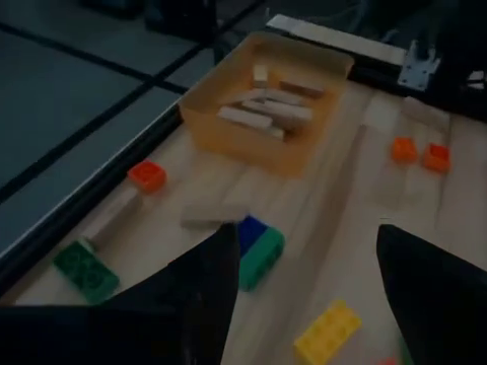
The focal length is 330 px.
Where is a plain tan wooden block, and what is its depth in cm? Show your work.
Pixel: (120, 211)
Edge pixels: (90, 242), (137, 191)
Size in the image = √((137 − 90)² + (242 − 191)²) = 69 px
Actual size ≈ 7.3 cm
Distance from the camera = focal length × actual size / size in the image = 330 × 7.3 / 69 = 34.9 cm
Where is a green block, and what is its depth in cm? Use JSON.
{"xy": [94, 280], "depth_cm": 31.6}
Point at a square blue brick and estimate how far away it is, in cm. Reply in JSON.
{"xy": [253, 227], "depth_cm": 36.4}
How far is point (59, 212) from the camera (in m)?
0.361
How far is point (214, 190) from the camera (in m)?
0.426
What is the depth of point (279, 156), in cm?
42.6
